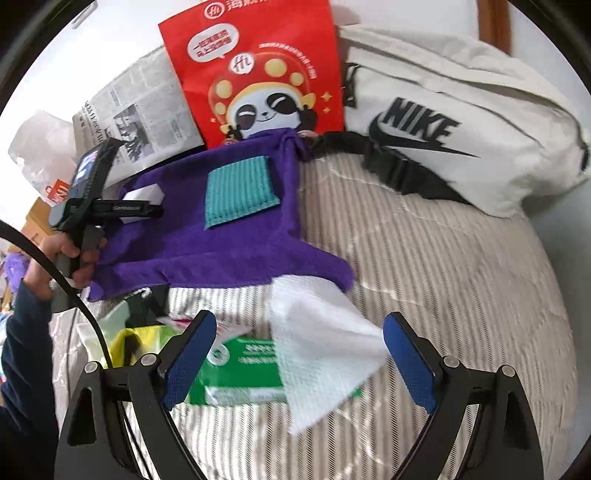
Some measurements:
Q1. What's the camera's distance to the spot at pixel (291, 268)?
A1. 7.6 inches

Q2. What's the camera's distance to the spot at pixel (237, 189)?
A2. 10.3 inches

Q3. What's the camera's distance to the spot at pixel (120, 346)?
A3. 5.9 inches

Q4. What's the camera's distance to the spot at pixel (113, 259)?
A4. 10.4 inches

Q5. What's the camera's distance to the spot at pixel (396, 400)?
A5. 5.2 inches

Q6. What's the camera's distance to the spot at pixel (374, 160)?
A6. 10.0 inches

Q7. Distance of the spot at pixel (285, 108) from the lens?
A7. 10.8 inches

